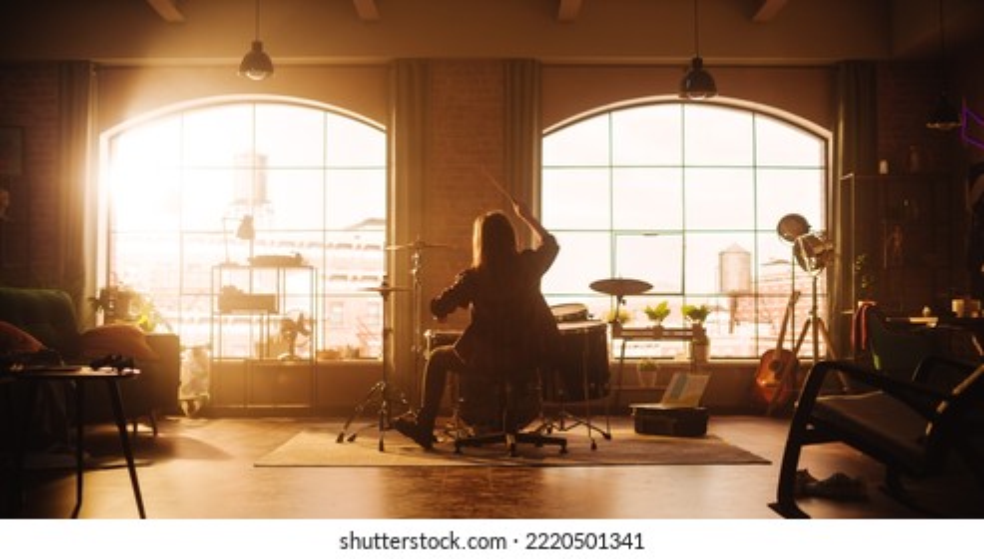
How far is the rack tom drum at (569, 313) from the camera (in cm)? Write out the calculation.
Endpoints: (552, 314), (588, 310)
Real size ≈ 22.6 cm
Apparent size = sqrt((588 - 552)^2 + (314 - 310)^2) = 36 px
Focal length ≈ 990 px
Depth = focal length * real size / apparent size = 990 * 22.6 / 36 = 621.5 cm
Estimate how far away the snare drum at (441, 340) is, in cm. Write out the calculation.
Endpoints: (423, 349), (462, 332)
Real size ≈ 25.7 cm
Apparent size = sqrt((462 - 423)^2 + (349 - 332)^2) = 43 px
Depth = focal length * real size / apparent size = 990 * 25.7 / 43 = 591.7 cm
